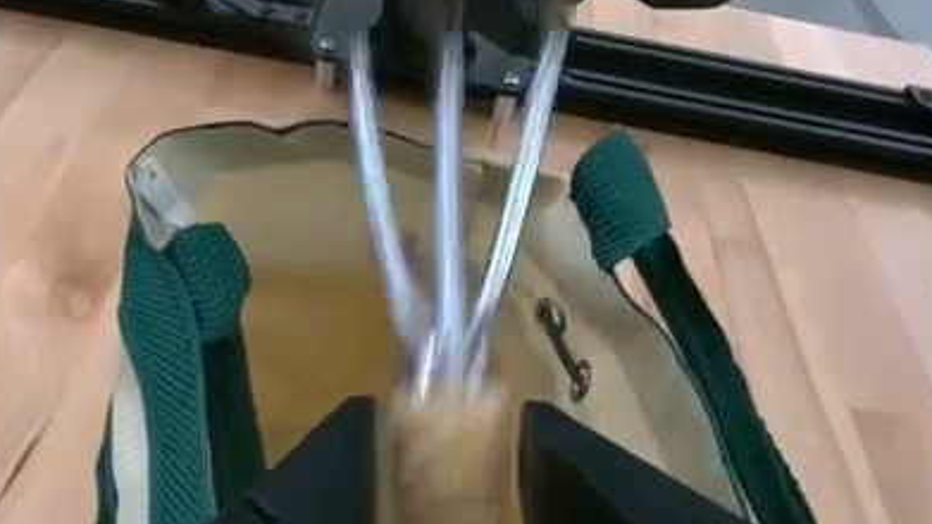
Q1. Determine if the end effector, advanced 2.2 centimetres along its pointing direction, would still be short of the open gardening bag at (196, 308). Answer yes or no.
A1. Yes.

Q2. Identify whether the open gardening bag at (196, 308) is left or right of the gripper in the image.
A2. From what I can see, left.

